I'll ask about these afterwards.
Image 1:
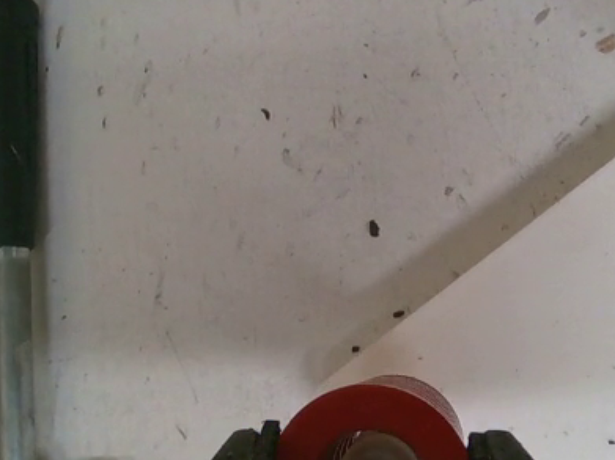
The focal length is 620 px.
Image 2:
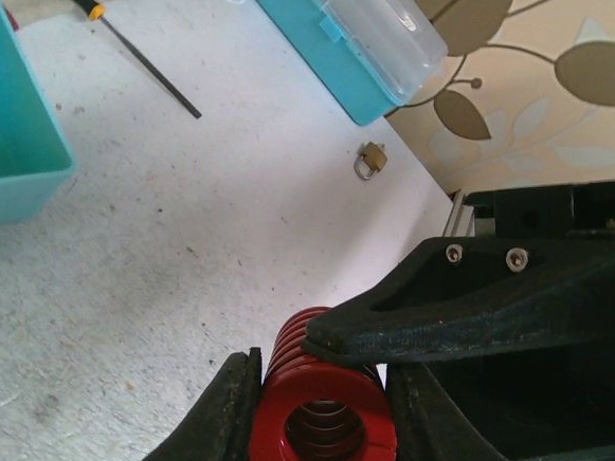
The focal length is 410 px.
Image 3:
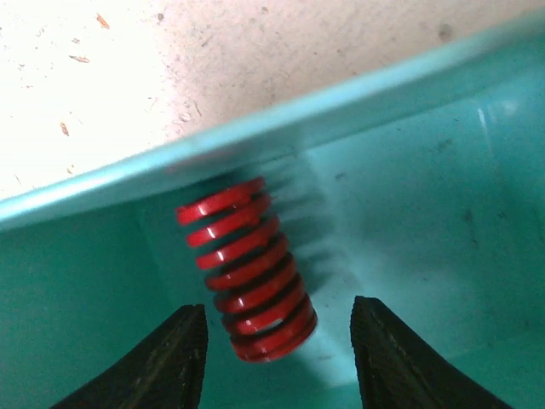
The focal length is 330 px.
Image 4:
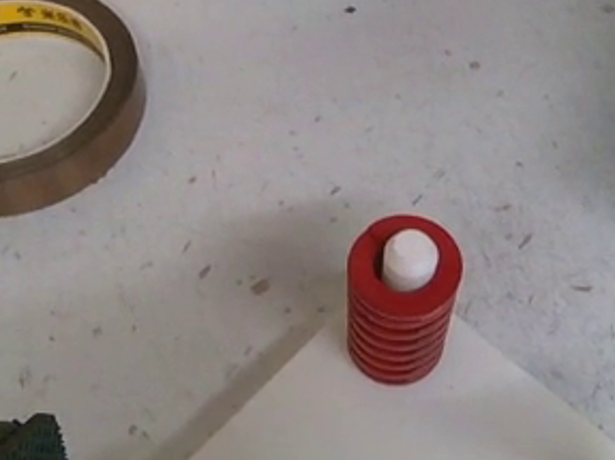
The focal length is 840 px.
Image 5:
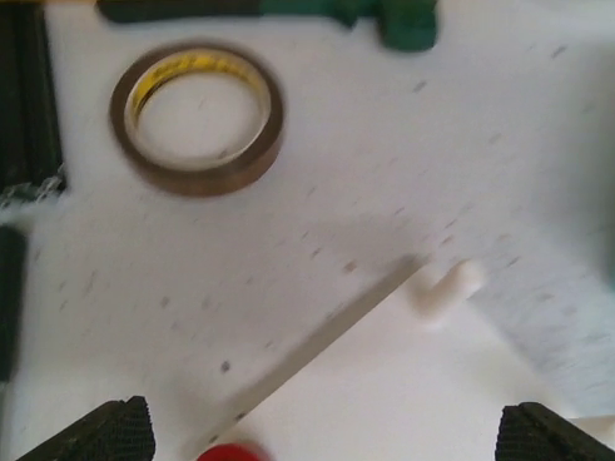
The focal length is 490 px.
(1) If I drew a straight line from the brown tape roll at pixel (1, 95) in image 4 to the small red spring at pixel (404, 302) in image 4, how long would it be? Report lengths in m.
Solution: It's about 0.199 metres.
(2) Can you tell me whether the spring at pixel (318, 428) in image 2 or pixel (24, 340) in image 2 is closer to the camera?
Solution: The spring at pixel (318, 428) in image 2 is nearer the lens.
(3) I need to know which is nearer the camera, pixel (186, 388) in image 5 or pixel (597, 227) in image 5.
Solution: That would be pixel (186, 388) in image 5.
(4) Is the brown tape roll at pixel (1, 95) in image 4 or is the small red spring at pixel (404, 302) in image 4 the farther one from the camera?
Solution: The brown tape roll is further away.
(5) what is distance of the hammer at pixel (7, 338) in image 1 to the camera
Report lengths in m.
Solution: I'd estimate 0.184 metres.
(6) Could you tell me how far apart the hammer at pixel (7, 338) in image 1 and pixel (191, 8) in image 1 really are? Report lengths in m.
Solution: I'd say 0.112 metres.
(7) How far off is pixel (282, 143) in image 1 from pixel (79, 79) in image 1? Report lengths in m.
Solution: Straight line: 0.070 metres.
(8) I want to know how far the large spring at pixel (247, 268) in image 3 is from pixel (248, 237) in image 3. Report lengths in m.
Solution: Roughly 0.009 metres in a straight line.
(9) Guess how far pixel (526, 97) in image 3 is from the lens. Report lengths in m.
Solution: It's roughly 0.089 metres from the lens.
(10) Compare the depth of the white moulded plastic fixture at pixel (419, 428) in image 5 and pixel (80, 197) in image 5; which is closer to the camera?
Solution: The white moulded plastic fixture at pixel (419, 428) in image 5, by the look of it.
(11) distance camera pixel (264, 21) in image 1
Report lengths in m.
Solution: About 0.190 metres from the camera.
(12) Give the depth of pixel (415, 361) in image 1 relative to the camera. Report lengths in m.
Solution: The depth is 0.158 metres.
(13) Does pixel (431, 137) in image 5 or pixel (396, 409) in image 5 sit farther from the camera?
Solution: It's pixel (431, 137) in image 5.
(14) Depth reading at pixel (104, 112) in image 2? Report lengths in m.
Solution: Looks like 0.347 metres.
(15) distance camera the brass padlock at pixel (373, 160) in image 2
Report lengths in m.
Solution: Estimated at 0.555 metres.
